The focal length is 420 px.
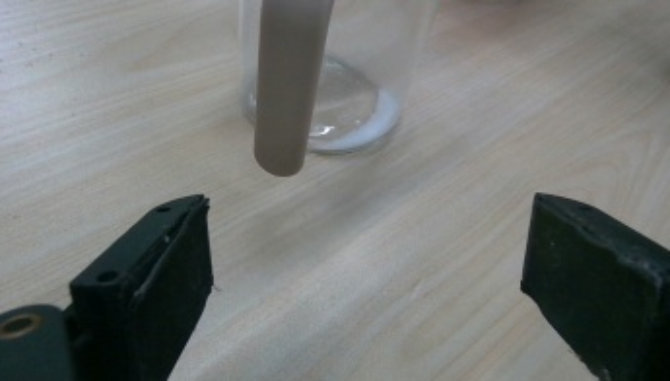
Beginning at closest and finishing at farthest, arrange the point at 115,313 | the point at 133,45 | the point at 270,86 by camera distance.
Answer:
the point at 115,313 → the point at 270,86 → the point at 133,45

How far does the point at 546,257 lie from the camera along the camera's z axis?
0.09 meters

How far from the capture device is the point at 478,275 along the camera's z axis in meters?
0.16

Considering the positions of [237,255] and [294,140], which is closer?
[294,140]

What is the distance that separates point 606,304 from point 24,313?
9.4 cm

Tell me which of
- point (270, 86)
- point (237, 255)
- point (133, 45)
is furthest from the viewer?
point (133, 45)

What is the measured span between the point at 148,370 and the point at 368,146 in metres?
0.14

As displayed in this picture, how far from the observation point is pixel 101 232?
0.15 metres

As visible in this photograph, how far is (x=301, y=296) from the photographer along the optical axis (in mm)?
143

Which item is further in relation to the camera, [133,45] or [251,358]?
[133,45]

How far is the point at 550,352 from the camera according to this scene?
14.5cm

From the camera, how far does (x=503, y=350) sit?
14.2 centimetres

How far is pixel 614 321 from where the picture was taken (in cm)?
7.0

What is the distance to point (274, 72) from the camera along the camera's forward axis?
115 millimetres

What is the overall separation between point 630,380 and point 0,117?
0.22 m

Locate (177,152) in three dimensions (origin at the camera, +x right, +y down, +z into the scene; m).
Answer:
(-0.065, -0.016, 0.173)

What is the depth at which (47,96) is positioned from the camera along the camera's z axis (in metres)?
0.18

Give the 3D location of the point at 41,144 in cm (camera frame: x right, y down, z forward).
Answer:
(-11.5, -1.8, 16.4)

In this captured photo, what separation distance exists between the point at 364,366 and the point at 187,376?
0.05 meters

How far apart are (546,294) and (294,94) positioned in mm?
80

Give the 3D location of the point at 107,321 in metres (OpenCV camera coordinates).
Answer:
(-0.034, 0.020, 0.063)

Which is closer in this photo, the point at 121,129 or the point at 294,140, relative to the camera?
the point at 294,140

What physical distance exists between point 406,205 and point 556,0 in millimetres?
259
